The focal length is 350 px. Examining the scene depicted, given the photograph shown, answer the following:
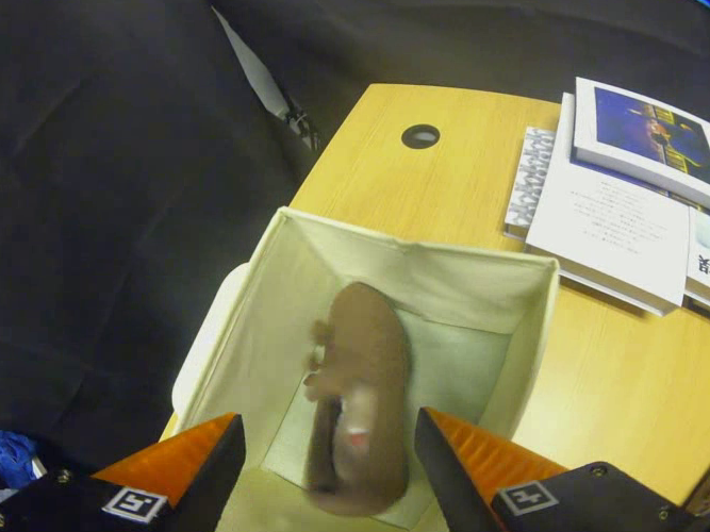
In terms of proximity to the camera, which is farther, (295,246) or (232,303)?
(295,246)

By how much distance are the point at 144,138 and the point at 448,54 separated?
0.63 m

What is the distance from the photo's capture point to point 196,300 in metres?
0.87

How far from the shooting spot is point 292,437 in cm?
33.4

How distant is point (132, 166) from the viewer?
1.969 feet

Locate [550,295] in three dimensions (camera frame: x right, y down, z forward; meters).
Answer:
(0.107, 0.017, 0.169)

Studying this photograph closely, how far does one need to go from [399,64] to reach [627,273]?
592mm

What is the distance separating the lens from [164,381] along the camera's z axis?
0.83m

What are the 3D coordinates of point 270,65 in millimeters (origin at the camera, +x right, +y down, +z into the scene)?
(-208, -612, 762)

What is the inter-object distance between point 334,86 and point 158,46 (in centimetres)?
43.7

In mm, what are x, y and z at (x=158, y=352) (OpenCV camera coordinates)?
(-518, 260, 792)

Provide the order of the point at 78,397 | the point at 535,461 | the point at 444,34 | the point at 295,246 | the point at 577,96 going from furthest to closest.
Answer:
1. the point at 78,397
2. the point at 444,34
3. the point at 577,96
4. the point at 295,246
5. the point at 535,461

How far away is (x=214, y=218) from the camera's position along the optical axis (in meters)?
0.84

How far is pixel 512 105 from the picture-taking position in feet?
1.59

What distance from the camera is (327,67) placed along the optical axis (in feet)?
2.25

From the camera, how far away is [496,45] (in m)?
0.44

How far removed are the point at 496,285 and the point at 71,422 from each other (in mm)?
969

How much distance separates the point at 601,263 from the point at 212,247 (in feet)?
2.80

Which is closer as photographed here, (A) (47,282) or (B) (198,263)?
(A) (47,282)

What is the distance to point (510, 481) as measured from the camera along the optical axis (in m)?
0.08

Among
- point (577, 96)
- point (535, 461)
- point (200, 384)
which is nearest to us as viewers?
point (535, 461)

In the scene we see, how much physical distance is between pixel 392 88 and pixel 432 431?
68.4 cm

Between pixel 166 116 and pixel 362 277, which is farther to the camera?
pixel 166 116
